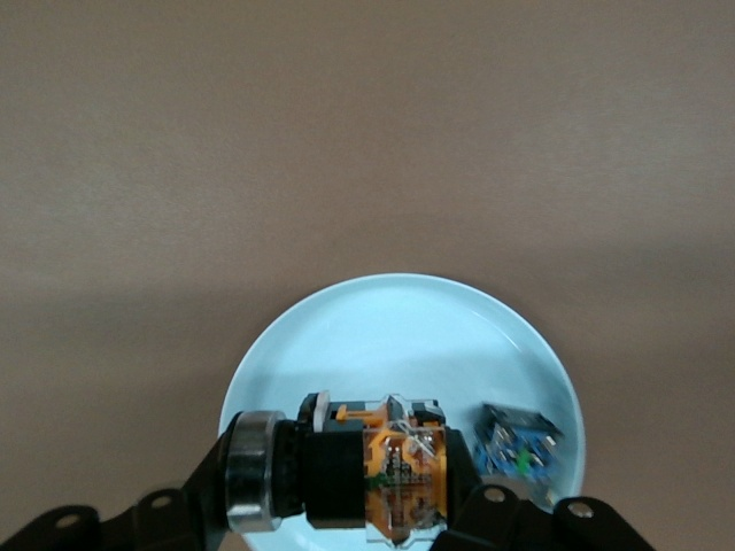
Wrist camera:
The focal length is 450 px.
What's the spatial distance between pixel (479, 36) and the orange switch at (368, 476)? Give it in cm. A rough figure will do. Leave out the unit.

20

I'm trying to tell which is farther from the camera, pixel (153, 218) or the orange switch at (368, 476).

pixel (153, 218)

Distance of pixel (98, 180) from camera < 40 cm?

Yes.

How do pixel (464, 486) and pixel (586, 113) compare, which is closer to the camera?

pixel (464, 486)

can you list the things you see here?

a plate, black gripper fingers, a clear and orange part with a metal ring, a small blue part, a brown surface

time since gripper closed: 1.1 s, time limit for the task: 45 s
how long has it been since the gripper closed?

1.1 s

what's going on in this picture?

a black gripper is holding a part with a metal ring and a clear orange section above a pale plate, with a small blue part also in view, on a brown surface.

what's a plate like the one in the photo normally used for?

serving food

